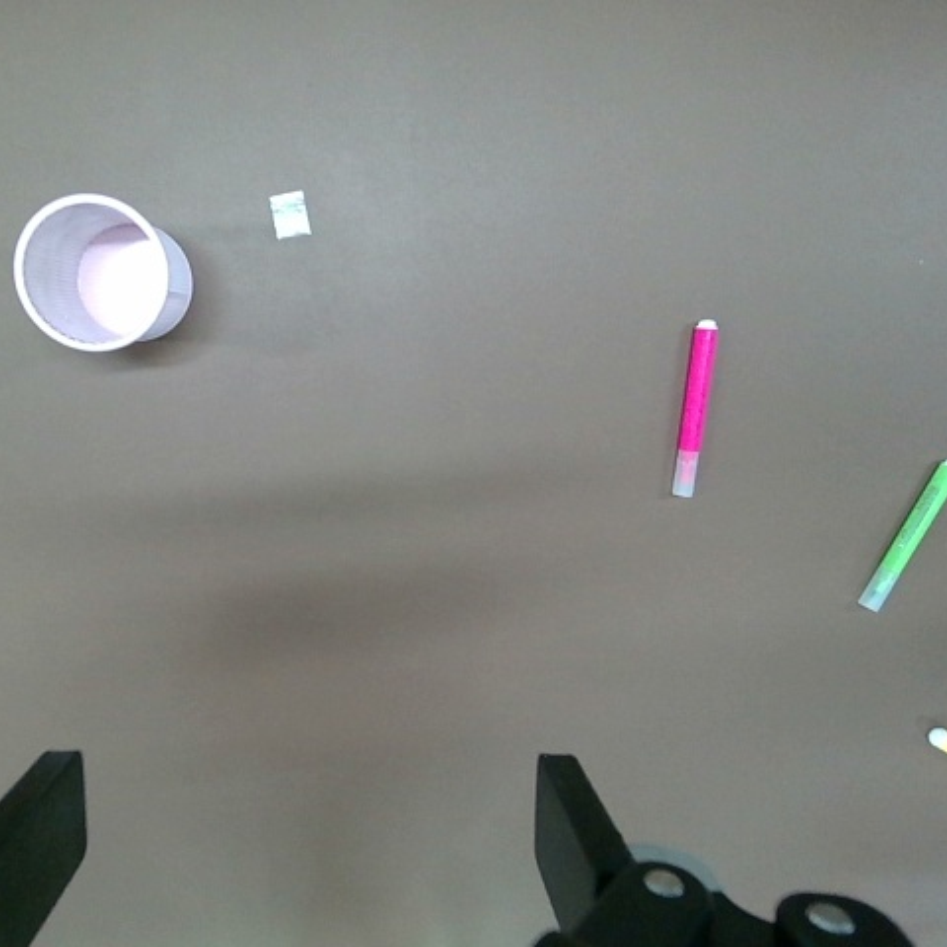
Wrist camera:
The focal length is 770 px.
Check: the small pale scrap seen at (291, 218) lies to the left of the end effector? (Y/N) Y
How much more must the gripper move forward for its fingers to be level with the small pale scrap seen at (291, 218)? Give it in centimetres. 38.3 centimetres
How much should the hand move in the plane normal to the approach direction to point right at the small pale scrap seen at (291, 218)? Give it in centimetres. 3.9 centimetres left, 21.2 centimetres up
